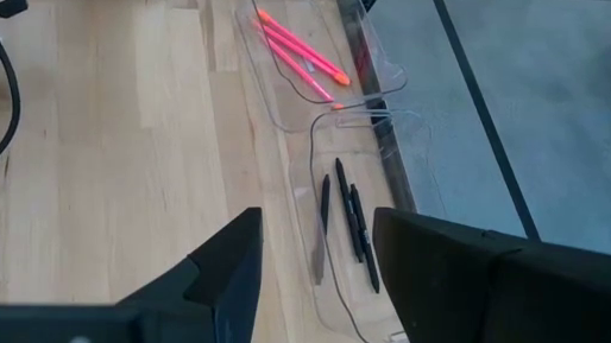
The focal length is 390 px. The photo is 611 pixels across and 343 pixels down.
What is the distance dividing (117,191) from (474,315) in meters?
0.445

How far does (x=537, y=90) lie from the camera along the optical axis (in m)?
2.447

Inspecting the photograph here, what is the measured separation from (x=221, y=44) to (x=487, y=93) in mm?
2107

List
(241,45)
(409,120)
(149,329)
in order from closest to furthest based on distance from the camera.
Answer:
1. (149,329)
2. (241,45)
3. (409,120)

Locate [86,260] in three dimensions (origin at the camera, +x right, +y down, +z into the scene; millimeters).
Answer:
(-238, 97, 399)

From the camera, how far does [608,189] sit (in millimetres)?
2343

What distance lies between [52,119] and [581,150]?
2.760m

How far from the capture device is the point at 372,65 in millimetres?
624

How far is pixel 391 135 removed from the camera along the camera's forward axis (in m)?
0.598

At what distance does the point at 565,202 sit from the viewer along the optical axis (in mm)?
2179

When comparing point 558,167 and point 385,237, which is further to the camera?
point 558,167

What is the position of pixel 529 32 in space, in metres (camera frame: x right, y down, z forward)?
(1.507, -0.940, 2.650)

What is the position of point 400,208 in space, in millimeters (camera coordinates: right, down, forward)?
(136, 53, 571)

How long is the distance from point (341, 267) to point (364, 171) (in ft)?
0.480

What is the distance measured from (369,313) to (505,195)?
1808 mm

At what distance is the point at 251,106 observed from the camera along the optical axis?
1.761 feet

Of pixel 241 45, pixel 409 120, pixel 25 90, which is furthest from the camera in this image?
pixel 409 120

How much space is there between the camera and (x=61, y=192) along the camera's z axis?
41.0cm

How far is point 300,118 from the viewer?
0.561 meters

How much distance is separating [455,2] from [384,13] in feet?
1.999

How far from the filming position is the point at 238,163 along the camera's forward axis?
0.502 m

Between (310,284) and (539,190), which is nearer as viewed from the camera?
(310,284)

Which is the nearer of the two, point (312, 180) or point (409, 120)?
point (312, 180)
